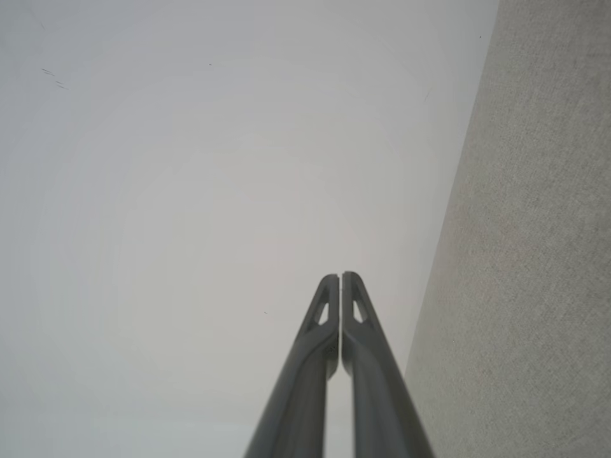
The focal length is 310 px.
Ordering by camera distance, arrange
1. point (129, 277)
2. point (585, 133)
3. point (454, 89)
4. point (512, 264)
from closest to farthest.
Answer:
point (585, 133) → point (512, 264) → point (454, 89) → point (129, 277)

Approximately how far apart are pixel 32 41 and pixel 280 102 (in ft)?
1.19

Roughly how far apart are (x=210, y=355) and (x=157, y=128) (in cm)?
47.6

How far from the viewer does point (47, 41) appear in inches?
18.30

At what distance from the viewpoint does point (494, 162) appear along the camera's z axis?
0.891 feet

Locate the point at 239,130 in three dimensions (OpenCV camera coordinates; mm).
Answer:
(-103, -156, 507)

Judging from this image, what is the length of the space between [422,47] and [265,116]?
0.848 ft

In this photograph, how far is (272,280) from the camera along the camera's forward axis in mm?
622

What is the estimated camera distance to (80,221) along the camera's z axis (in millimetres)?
578

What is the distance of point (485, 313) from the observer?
27.0 centimetres

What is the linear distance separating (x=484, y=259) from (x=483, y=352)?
0.09 meters

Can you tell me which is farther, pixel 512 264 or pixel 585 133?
pixel 512 264

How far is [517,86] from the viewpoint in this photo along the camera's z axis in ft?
0.79

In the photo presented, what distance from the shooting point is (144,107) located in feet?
1.64

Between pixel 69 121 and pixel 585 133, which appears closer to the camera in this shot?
pixel 585 133

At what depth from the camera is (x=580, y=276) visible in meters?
0.16

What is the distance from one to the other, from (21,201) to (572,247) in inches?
29.69

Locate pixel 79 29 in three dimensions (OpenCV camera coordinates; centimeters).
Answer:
(-32.2, -28.5, 46.1)

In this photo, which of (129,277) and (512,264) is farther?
(129,277)

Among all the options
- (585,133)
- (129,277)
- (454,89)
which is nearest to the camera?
(585,133)

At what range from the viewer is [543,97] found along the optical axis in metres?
0.20

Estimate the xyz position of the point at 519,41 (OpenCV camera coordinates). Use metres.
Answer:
(0.178, -0.158, 0.242)

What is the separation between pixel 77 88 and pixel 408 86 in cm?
49.9
